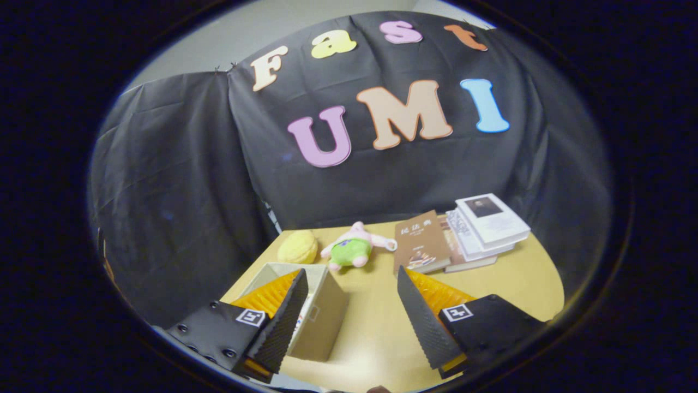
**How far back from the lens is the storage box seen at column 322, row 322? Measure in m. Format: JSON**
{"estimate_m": 0.298}

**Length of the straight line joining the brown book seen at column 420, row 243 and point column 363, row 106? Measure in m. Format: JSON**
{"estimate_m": 0.700}

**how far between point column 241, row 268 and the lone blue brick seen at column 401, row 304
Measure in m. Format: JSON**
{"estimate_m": null}

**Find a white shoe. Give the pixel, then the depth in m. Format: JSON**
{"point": null, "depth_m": null}

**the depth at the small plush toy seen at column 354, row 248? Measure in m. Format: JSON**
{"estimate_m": 0.543}

